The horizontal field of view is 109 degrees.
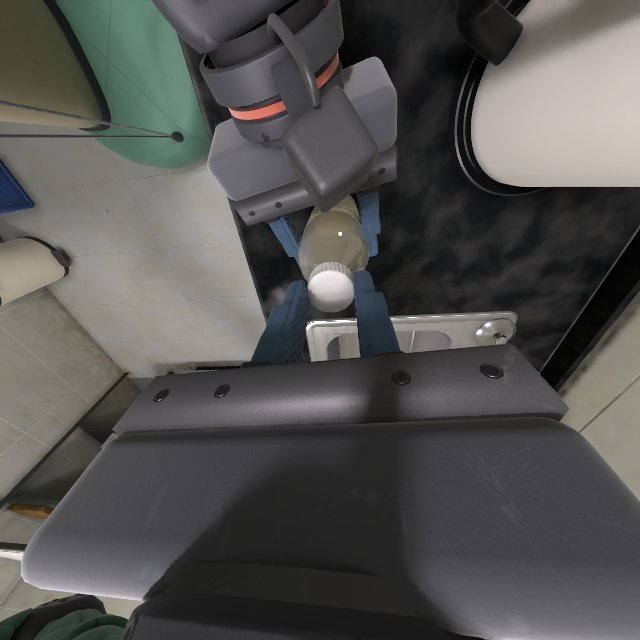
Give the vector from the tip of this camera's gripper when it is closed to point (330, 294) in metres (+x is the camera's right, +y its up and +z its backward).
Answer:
(0.000, -0.004, 0.001)

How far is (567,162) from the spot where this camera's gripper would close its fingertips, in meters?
0.199

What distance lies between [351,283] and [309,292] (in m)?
0.028

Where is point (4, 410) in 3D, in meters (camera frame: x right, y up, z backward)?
(-1.713, -0.491, -1.238)

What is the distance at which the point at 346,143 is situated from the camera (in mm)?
70

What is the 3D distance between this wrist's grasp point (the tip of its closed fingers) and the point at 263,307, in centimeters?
30.4

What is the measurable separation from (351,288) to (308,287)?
0.091 ft

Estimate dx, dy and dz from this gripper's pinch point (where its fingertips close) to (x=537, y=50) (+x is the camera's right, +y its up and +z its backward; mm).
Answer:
(149, 172, -12)

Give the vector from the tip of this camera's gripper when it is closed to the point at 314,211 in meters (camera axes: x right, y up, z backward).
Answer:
(-0.013, 0.093, -0.088)

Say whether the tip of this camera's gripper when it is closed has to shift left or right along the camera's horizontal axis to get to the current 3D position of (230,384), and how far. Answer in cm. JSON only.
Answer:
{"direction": "left", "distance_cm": 3.4}

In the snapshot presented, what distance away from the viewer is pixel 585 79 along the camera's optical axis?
0.135 metres

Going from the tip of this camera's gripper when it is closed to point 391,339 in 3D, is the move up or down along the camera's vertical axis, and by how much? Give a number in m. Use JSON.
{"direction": "down", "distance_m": 0.028}

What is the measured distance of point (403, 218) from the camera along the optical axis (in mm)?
324

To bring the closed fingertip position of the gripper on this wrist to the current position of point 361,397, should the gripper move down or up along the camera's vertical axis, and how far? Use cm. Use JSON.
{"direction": "down", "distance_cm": 3.9}

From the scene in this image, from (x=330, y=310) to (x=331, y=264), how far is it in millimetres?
31

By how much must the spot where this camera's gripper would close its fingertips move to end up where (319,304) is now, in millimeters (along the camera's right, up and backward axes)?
(-7, -10, -4)

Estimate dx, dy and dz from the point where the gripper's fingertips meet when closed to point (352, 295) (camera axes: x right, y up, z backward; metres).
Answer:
(0.014, -0.004, 0.002)

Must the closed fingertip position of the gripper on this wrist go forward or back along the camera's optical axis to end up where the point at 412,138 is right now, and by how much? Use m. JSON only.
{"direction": "forward", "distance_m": 0.120}

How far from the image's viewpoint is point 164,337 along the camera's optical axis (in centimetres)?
162.7

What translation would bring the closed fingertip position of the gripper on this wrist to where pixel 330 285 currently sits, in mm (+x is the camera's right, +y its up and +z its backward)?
(0, 2, 5)
